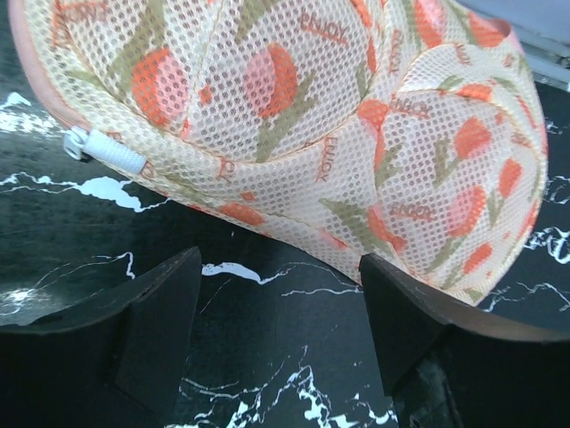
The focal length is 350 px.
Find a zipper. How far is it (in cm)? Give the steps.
Location: (82, 144)
Endpoints: (63, 139), (146, 159)
Size in pixels = √((146 − 63)² + (159 − 139)²) = 85 px
Actual size ≈ 3.6 cm
Distance from the camera = focal length × actual size ÷ size in pixels = 350 × 3.6 ÷ 85 = 14.8 cm
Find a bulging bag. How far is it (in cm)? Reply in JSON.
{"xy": [347, 129], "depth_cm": 16.4}
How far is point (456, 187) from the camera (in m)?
0.176
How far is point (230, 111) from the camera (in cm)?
14.0
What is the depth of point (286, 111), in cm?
14.7
